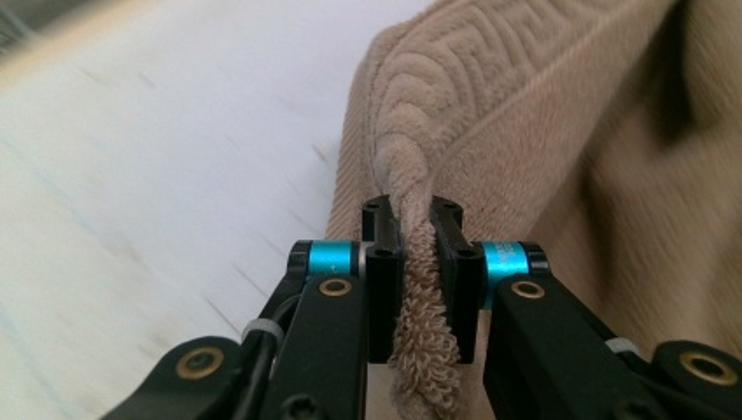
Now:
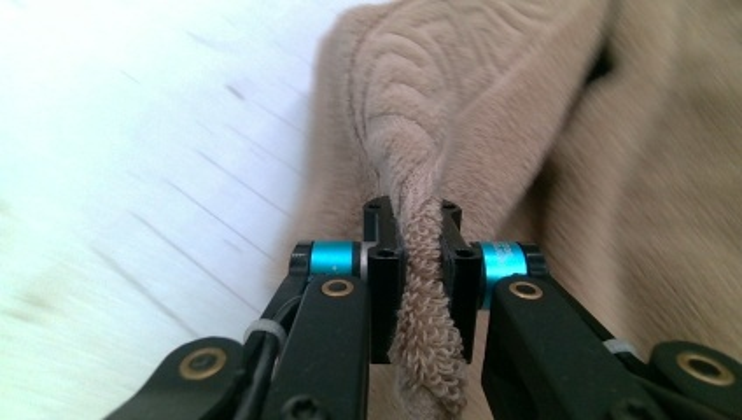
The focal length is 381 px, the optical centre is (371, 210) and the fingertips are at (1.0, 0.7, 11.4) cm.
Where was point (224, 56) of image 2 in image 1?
[311, 120]
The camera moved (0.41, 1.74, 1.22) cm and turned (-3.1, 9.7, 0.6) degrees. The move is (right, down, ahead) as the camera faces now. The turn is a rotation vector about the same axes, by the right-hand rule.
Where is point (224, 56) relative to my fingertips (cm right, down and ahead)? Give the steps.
Same point in image 1: (311, 120)
Lens distortion: small
Corrected for the turn = (311, 120) rotated by (3.1, -9.7, -0.6) degrees = (240, 94)
Disparity in y = 94 - 56 = 38 px
Pixels from centre = 94 - 210 = -116 px
Depth = (focal length * move down - pixels from centre * move ahead) / disparity = (381 * 1.74 - (-116) * 1.22) / 38 = (662.94 - (-141.52)) / 38 = 804.46 / 38 = 21.2 cm
Right of the camera = (x - centre x) * depth / focal length = (224 - 371) * 21.2 / 381 = -8.2 cm
Down from the camera = (y - centre y) * depth / focal length = (56 - 210) * 21.2 / 381 = -8.6 cm
From the fingertips = (right, down, depth) - fingertips = (-8.2, -8.6, 21.2) - (1.0, 0.7, 11.4) = (-9.2, -9.3, 9.8) cm
Would the fingertips close on that exact spot? no
